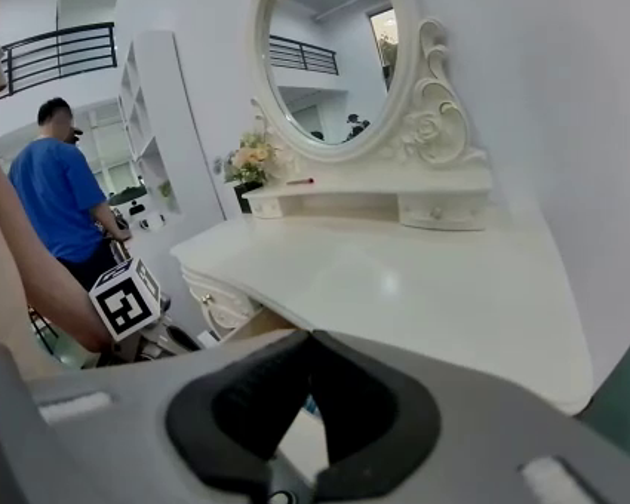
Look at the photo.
**Work out whether the spot at (488,85) or the spot at (137,120) is the more distant one. Tell me briefly.**
I'd go with the spot at (137,120).

**Check whether the distance from the camera to the spot at (206,197) exceeds 100 in. (Y/N)**
N.

**Is the distance from the camera to the spot at (396,341) smaller than the distance from the camera to the spot at (110,163)? (Y/N)**
Y.

**How far does the spot at (498,65) lie from the point of view of this shot? No need to be exact. Tell me briefly.**
About 11 in from the camera.

